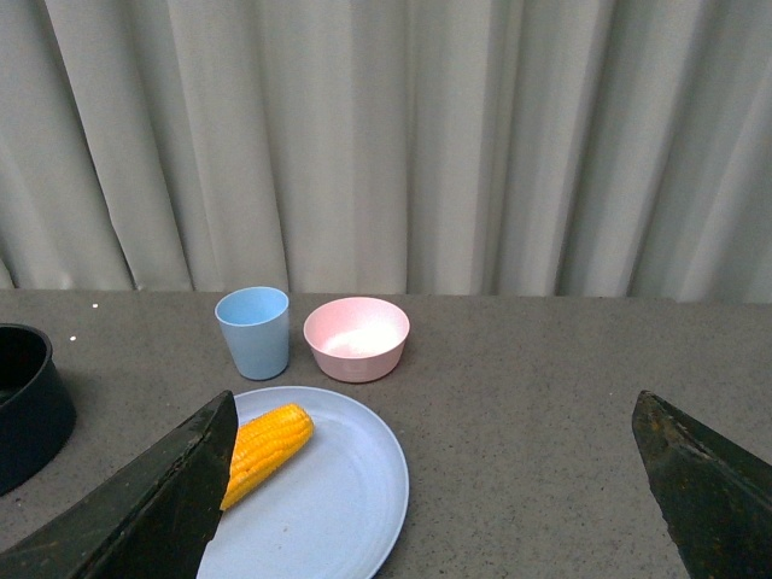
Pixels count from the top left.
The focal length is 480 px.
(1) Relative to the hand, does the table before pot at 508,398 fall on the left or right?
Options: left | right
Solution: right
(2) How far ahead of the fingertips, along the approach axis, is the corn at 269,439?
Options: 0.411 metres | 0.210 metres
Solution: 0.210 metres
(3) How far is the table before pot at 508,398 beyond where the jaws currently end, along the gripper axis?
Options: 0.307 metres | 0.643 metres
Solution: 0.307 metres
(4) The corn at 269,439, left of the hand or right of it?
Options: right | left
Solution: left
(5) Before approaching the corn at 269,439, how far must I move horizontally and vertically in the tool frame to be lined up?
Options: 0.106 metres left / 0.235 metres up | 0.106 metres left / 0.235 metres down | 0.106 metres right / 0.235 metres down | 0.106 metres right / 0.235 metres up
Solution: 0.106 metres left / 0.235 metres down
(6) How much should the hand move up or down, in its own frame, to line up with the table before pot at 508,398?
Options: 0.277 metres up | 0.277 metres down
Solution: 0.277 metres down
